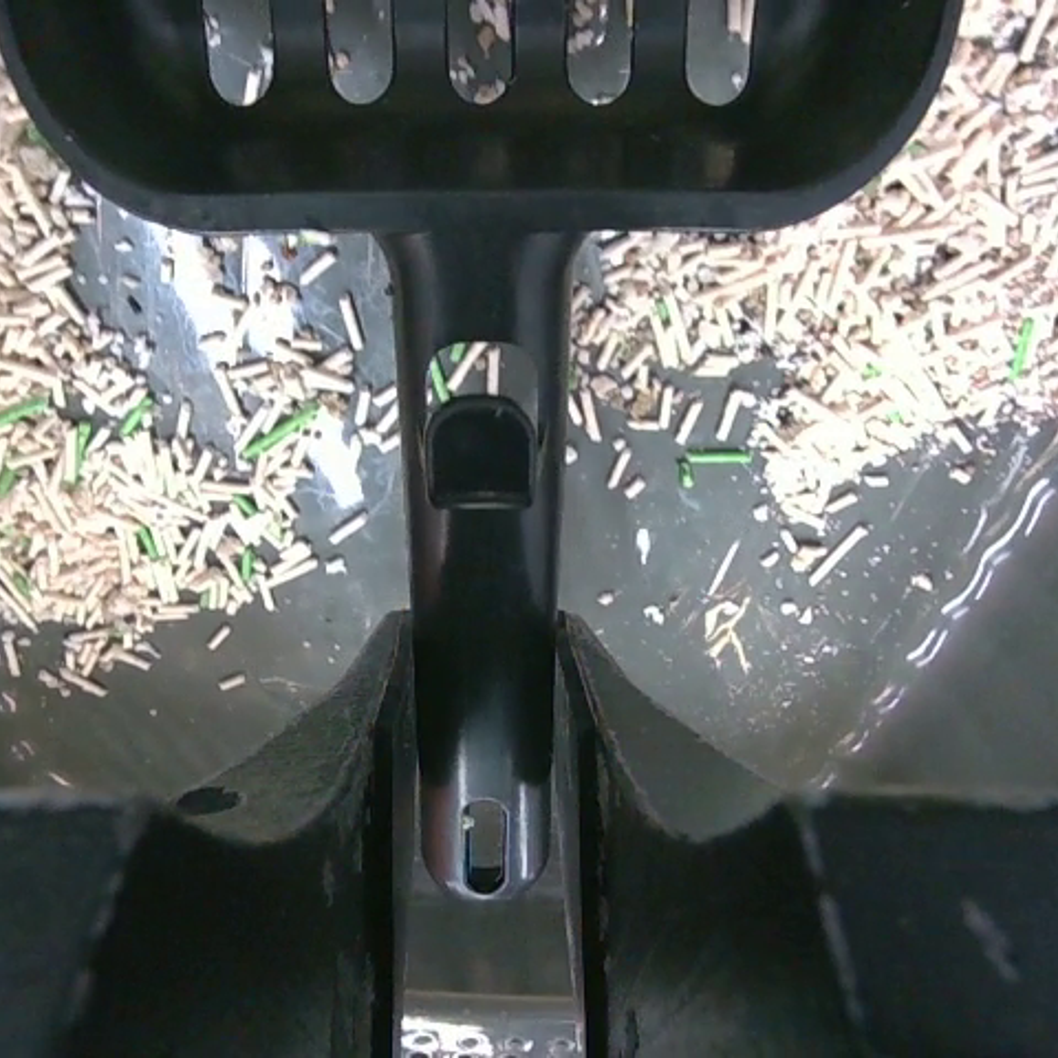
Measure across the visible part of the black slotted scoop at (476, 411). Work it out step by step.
True size ≈ 10.8 cm
Edges: (476, 106), (476, 898)
Size in the image = 898 − 106 = 792 px
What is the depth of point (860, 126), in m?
0.096
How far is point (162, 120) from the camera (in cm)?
10.2
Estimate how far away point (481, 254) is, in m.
0.100
